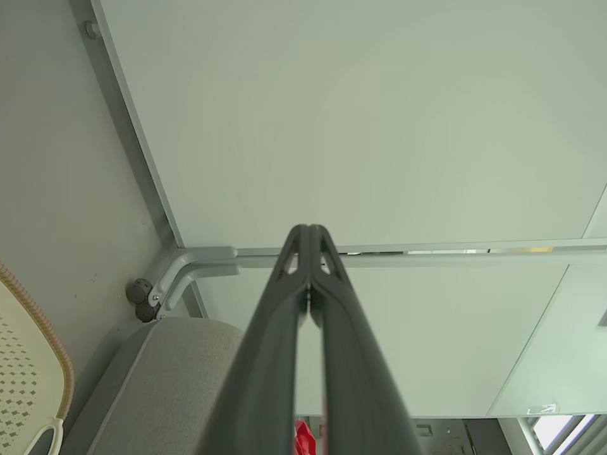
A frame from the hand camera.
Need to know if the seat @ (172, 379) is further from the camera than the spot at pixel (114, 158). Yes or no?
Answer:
No.
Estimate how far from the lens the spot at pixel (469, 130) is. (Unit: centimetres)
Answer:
67.8
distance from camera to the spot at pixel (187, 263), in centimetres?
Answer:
91.4
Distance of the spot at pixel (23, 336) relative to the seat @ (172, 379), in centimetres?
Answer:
27.5
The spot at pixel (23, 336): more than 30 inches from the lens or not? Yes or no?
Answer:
No.
